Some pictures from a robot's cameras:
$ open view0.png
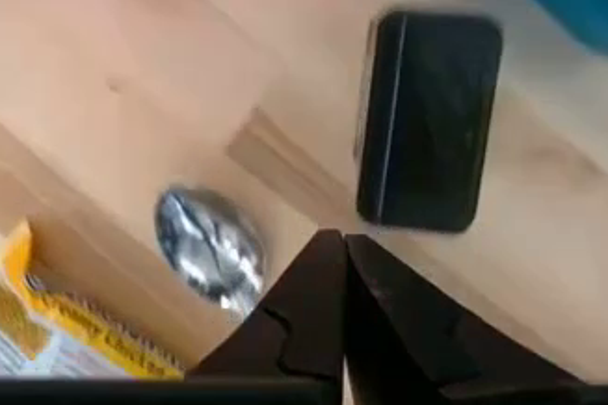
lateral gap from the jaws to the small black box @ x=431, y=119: 2.6cm right
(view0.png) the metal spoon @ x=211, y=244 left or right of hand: left
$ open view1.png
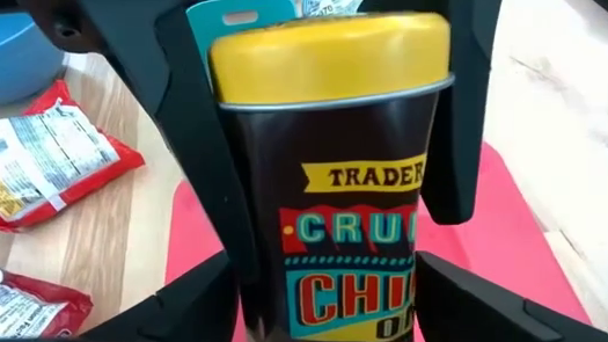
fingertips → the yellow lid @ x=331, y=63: 6.5cm
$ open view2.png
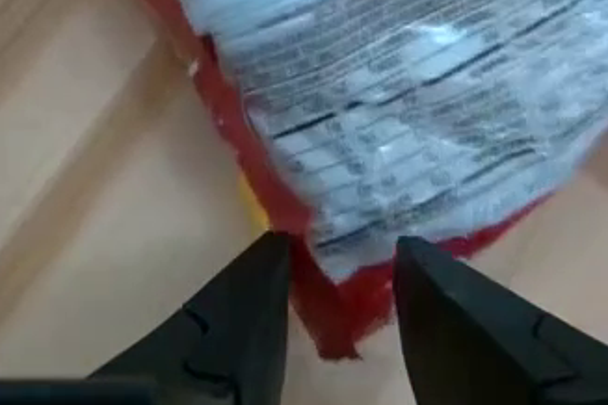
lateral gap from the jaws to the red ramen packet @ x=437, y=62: 1.6cm right
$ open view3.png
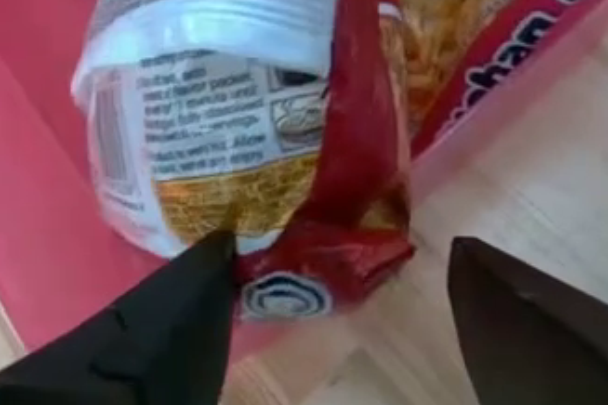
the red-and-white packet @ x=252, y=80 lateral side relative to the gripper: left
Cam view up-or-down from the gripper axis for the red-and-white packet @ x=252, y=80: up
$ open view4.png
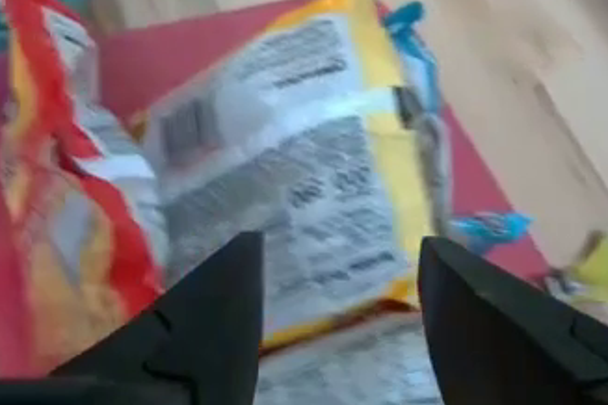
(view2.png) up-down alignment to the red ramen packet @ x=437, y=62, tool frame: 3.4cm up
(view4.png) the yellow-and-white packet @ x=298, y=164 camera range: 19.4cm
